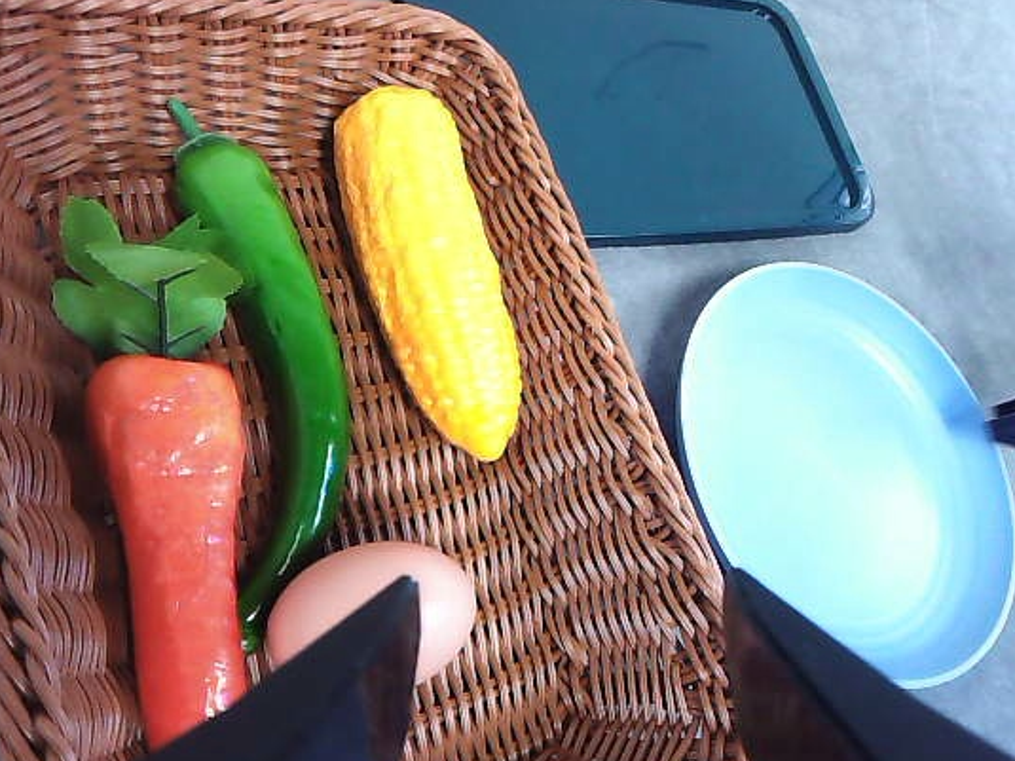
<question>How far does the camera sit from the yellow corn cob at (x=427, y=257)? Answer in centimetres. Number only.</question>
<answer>28.8</answer>
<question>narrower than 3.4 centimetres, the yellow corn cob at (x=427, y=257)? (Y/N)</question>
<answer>N</answer>
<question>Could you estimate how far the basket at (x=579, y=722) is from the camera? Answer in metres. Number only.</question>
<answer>0.298</answer>
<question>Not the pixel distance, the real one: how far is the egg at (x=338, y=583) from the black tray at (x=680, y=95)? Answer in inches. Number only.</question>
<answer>13.3</answer>
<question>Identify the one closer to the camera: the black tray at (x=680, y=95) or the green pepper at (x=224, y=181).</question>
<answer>green pepper</answer>
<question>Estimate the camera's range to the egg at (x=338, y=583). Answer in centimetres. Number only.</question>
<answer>24.2</answer>
